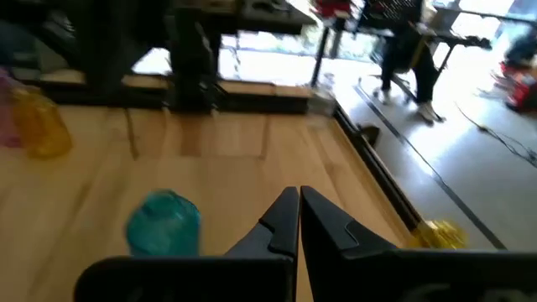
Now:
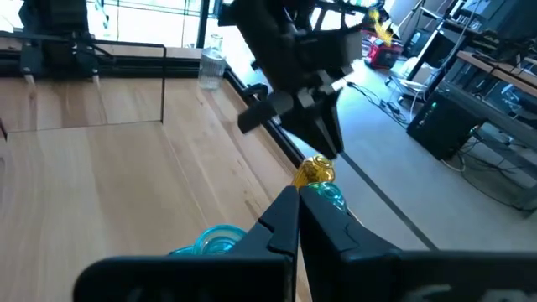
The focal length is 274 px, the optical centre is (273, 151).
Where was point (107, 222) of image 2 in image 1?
hidden
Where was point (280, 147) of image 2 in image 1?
[389, 199]
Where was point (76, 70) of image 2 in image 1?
[202, 104]
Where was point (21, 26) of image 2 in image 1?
[170, 69]
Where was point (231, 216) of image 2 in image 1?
hidden
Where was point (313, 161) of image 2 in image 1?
[434, 228]
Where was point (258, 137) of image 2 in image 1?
[363, 184]
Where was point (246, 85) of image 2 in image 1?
[356, 127]
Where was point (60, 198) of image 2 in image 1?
hidden
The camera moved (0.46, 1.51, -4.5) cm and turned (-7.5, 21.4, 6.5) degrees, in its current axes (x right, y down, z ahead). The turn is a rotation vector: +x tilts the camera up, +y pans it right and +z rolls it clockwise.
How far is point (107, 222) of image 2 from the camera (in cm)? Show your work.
Match in image 1: hidden, so can't triangulate
Estimated depth ≈ 31.3 cm
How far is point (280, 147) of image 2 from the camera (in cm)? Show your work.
Match in image 1: (389, 199)
Lens distortion: small
Without the rotation = (389, 199) rotated by (7.5, -21.4, -6.5) degrees = (282, 153)
Disparity in y = 153 - 147 = 6 px, too small to triangulate
Estimated depth ≈ 59.4 cm
